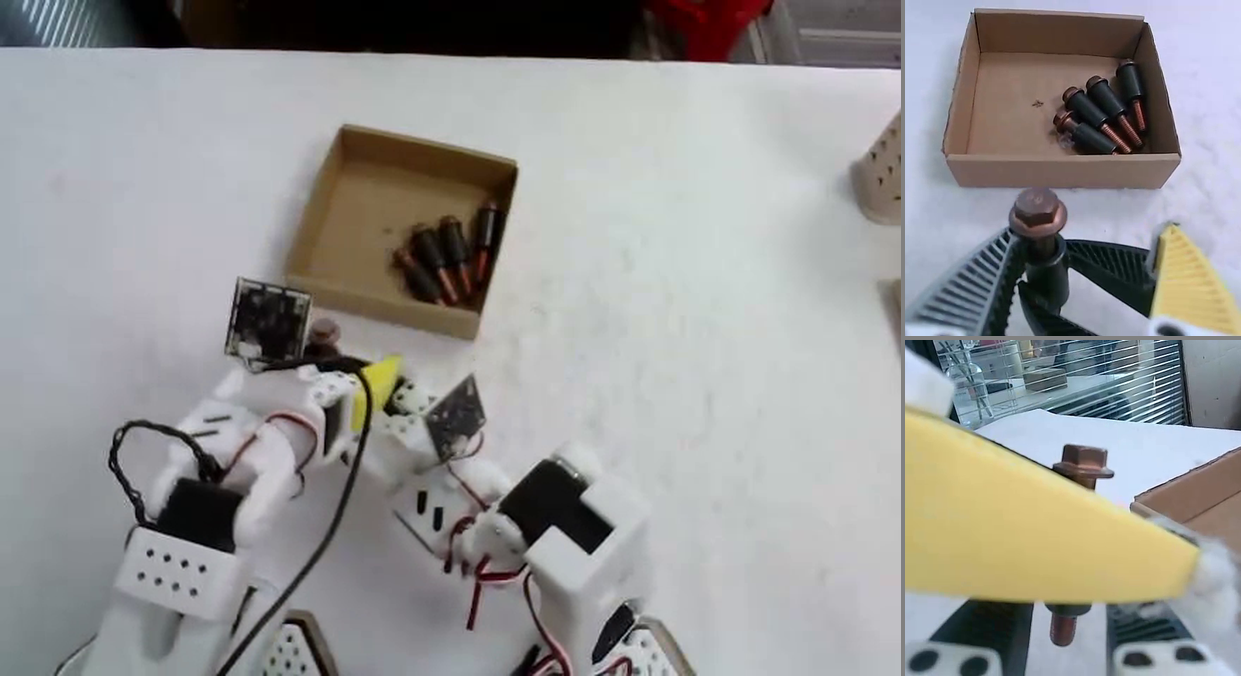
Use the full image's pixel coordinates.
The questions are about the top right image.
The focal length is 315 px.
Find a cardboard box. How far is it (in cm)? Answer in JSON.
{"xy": [1061, 171], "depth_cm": 22.1}
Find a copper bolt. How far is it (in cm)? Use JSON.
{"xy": [1037, 211], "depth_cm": 11.3}
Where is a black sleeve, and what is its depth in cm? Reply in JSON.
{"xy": [1050, 276], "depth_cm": 12.6}
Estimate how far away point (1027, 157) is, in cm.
21.4
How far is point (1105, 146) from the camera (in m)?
0.244
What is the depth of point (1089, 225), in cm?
21.7
